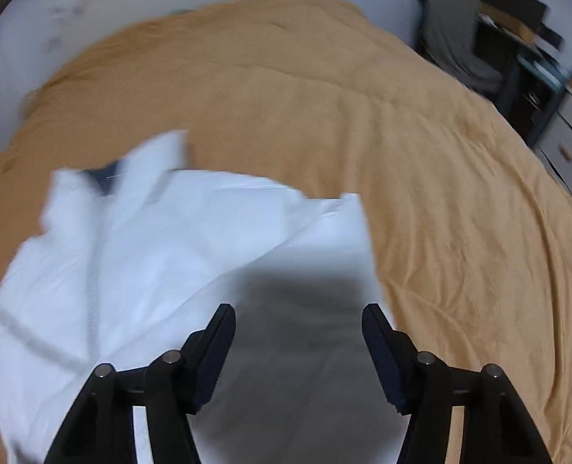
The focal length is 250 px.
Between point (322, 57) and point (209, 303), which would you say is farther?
point (322, 57)

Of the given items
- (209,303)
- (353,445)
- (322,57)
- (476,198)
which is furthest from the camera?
(322,57)

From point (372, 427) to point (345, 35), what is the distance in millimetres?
870

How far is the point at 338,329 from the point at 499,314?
180 millimetres

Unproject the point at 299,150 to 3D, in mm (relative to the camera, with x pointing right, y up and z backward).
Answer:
(16, 100, -301)

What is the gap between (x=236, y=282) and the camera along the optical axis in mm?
180

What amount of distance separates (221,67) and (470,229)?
22.49 inches

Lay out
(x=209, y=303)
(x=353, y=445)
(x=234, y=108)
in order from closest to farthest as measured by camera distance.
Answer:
1. (x=353, y=445)
2. (x=209, y=303)
3. (x=234, y=108)

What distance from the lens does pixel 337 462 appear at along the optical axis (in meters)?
0.109

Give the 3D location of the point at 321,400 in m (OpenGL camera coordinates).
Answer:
(0.022, -0.107, -0.136)

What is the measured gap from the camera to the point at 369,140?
307mm

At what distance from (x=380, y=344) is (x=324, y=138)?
0.921 ft

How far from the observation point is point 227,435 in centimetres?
12.4

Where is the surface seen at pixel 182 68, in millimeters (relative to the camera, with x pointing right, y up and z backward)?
(-266, 419, -508)

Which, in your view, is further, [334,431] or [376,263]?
[376,263]

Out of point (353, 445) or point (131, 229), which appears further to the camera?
point (131, 229)

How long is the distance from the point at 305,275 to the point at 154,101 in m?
0.476

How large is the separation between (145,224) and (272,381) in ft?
0.586

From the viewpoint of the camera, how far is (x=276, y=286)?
0.581ft

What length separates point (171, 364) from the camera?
67mm

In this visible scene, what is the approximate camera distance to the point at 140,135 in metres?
0.358

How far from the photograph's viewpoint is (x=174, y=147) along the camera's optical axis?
0.253 meters

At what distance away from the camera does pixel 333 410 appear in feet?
0.430
